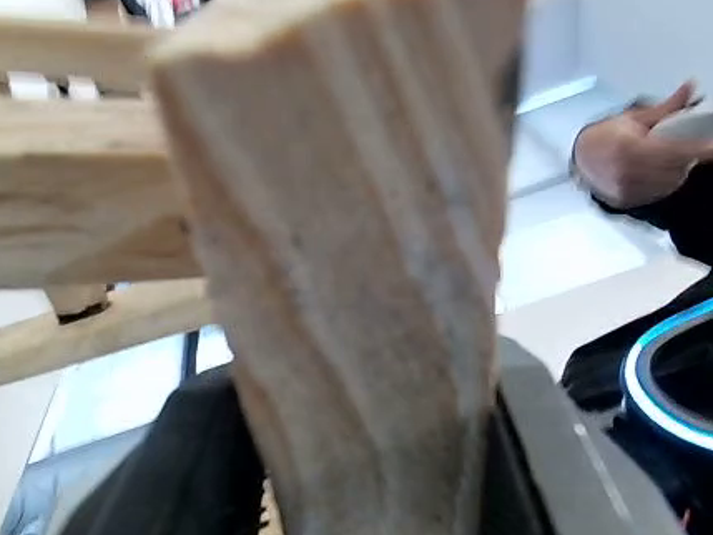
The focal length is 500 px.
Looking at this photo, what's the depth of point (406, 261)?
Approx. 6.0cm
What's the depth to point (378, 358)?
Approx. 6.1cm
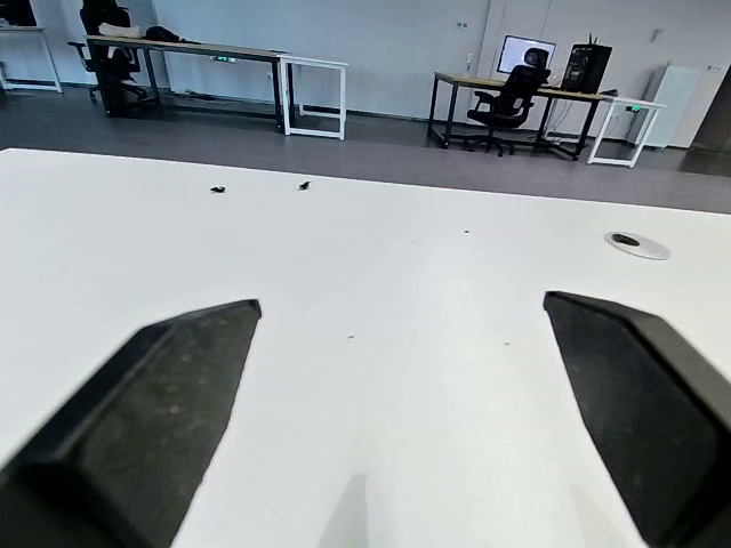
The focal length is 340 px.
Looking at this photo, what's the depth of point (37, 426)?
Approx. 15.0cm
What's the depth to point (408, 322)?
Approx. 23.7cm
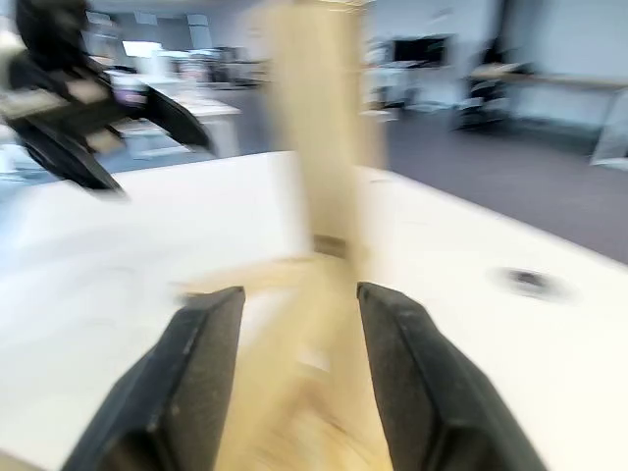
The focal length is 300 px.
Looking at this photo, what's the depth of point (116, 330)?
Approx. 29.6cm
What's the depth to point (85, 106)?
Approx. 21.7cm
